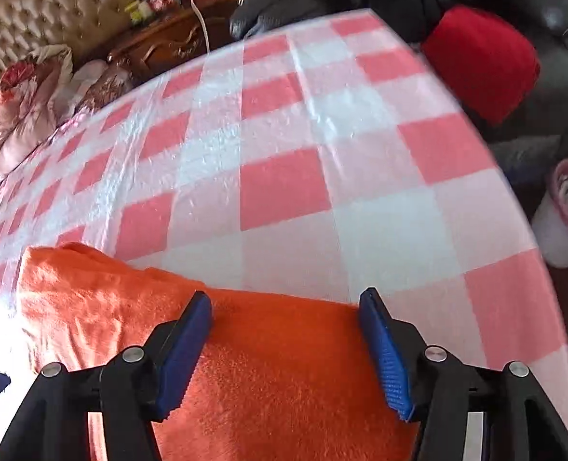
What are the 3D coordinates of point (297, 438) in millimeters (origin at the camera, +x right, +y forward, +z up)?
(5, 88, -75)

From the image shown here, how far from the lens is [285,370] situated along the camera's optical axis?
0.10 meters

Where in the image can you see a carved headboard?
(46,15)

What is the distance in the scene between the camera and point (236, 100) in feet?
0.84

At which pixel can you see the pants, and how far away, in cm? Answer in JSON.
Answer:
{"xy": [277, 386], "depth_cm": 9.9}

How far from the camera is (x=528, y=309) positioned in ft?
0.34

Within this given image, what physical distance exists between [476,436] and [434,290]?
0.07 metres

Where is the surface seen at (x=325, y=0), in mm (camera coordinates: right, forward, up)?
(76, 429, 429)

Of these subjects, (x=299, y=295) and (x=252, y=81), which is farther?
(x=252, y=81)

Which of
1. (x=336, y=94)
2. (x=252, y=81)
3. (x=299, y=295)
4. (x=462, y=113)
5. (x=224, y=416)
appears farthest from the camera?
(x=252, y=81)

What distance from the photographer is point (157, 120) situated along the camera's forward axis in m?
0.29

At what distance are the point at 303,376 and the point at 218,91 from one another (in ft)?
0.90

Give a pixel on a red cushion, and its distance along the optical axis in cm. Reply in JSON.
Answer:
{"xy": [484, 63], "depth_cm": 31.2}

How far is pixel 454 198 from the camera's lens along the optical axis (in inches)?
5.70

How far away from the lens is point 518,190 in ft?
1.98

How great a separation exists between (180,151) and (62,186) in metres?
0.21

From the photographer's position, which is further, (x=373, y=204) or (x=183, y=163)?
(x=183, y=163)

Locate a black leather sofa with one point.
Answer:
[566,29]

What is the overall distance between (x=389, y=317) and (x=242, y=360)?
57 mm

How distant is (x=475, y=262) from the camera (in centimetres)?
12.5

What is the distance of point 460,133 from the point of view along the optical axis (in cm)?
16.4

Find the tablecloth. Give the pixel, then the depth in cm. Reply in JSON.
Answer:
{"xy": [311, 154], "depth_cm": 19.2}
